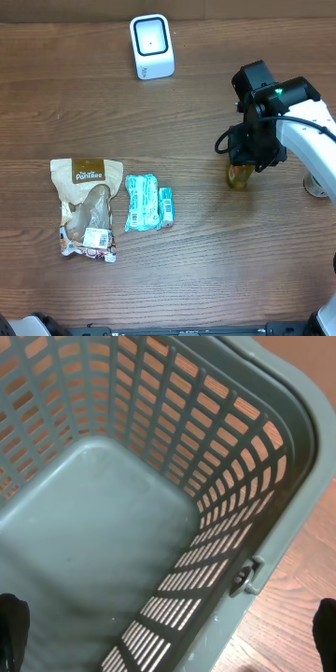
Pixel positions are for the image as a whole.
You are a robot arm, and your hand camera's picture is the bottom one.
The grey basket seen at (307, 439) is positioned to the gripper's right.
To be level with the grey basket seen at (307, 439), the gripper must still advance 6 inches.
